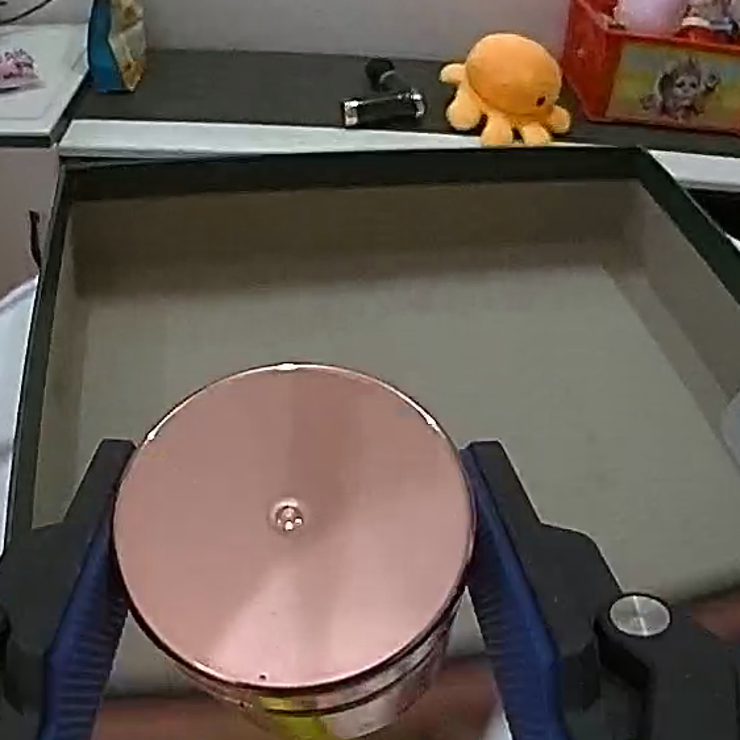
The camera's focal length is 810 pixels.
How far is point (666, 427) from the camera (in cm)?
30.1
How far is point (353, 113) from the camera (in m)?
1.155
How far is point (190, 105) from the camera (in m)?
1.211
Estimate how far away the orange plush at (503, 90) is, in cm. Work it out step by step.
Actual size ≈ 16.6 cm
Endpoints: (452, 96), (562, 84)
Apparent size = √((562 − 452)² + (96 − 84)²) = 111 px
Depth = focal length × actual size ÷ apparent size = 810 × 16.6 ÷ 111 = 121.1 cm
